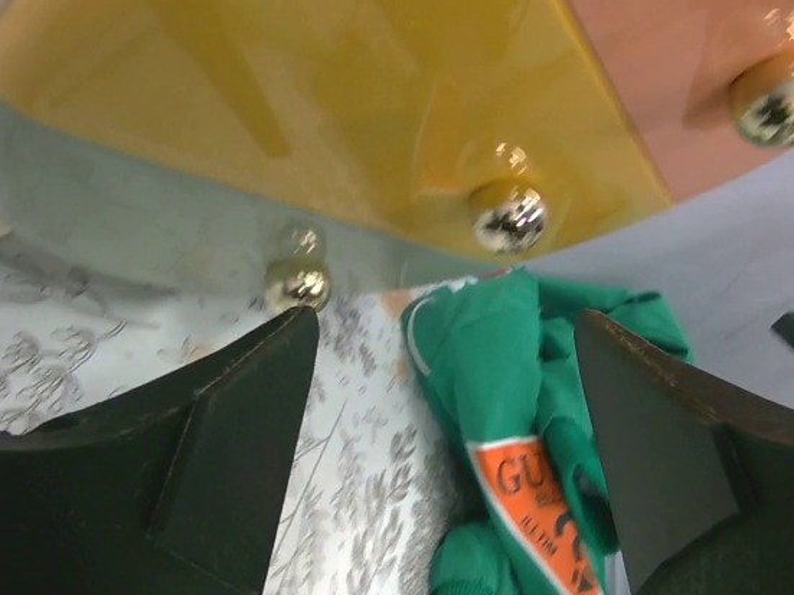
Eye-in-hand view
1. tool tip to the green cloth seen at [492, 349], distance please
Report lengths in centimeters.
That's about 18.5 centimeters.
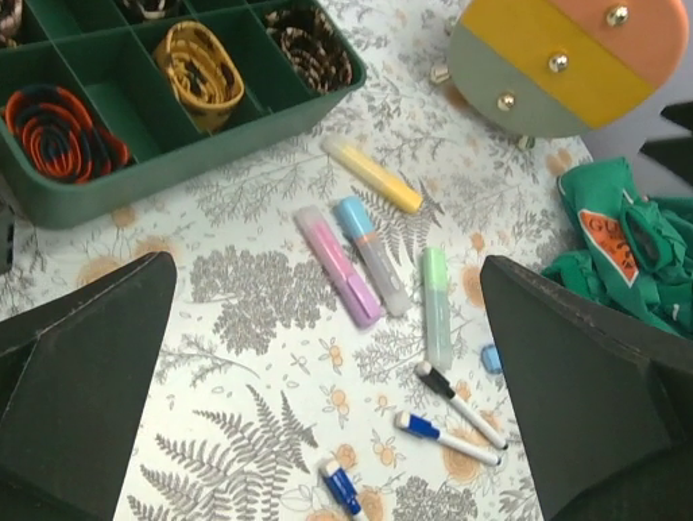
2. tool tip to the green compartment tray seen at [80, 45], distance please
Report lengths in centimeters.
That's about 32.3 centimeters.
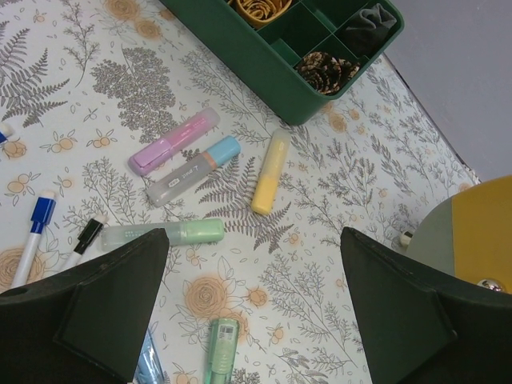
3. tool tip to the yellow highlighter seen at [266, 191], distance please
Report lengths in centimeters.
That's about 21.5 centimeters.
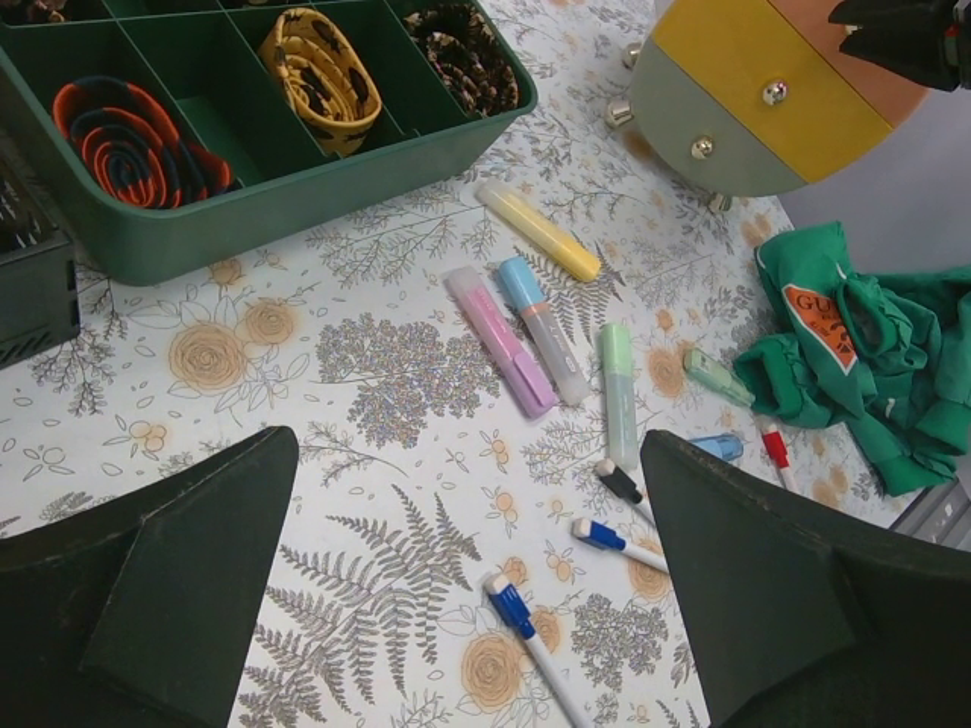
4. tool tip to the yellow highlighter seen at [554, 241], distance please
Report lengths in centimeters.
That's about 35.8 centimeters.
